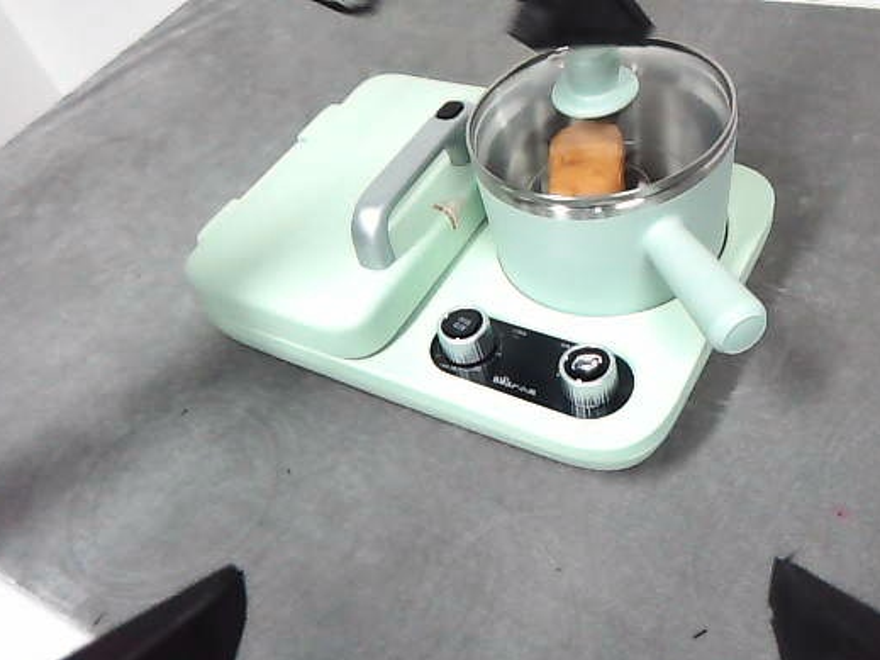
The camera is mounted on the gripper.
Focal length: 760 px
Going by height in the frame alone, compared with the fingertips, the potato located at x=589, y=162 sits higher.
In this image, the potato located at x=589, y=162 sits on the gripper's right.
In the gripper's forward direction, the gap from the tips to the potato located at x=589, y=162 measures 35.5 cm.
